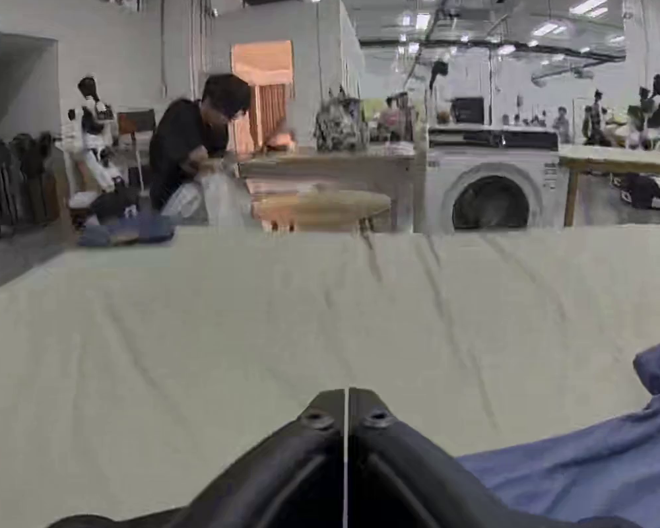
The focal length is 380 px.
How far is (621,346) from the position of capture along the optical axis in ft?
1.443

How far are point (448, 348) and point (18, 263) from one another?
350.3 centimetres

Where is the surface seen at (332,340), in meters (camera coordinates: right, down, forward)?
(0.003, 0.111, 0.534)

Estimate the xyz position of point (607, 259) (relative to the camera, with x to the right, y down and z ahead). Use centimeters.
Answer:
(64.1, 0.4, 71.9)

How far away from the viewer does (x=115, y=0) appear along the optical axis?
14.786 feet

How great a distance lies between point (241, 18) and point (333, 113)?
5707mm

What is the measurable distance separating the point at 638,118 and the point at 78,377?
19.310 feet

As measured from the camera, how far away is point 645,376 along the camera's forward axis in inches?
14.27

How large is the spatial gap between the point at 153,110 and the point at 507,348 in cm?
624.2

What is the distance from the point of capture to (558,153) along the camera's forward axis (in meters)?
1.363

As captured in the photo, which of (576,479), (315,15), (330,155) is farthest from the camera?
(315,15)

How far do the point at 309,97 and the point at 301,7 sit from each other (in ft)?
5.461

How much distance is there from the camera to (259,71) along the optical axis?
21.329 ft

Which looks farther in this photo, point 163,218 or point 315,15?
point 315,15

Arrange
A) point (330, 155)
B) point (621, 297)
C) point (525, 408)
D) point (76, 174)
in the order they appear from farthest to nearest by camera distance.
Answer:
point (76, 174) → point (330, 155) → point (621, 297) → point (525, 408)

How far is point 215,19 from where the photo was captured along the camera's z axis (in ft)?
19.009

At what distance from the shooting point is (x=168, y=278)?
733 mm

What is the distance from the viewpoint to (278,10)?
559.1 cm

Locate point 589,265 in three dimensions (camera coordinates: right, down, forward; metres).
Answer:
(0.569, 0.016, 0.701)

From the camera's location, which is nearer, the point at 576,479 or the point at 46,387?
the point at 576,479

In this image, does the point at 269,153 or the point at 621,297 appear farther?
the point at 269,153

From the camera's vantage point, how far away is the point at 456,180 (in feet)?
4.831

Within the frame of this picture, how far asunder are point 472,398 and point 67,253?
0.991m
